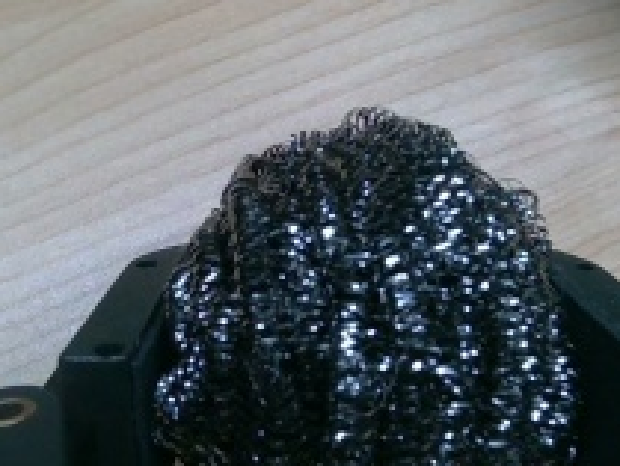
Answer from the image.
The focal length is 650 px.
sensor-to-steel scourer at (366, 372) distance: 6.9 cm.
the spot at pixel (615, 235) z distance from camera: 14.1 cm.
the spot at pixel (401, 268) camera range: 7.4 cm.
the steel scourer at (366, 372) to the spot at pixel (615, 235) straight line: 9.5 cm.
lens-to-spot at pixel (226, 126) distance: 14.6 cm.
depth to the spot at pixel (449, 48): 16.0 cm.
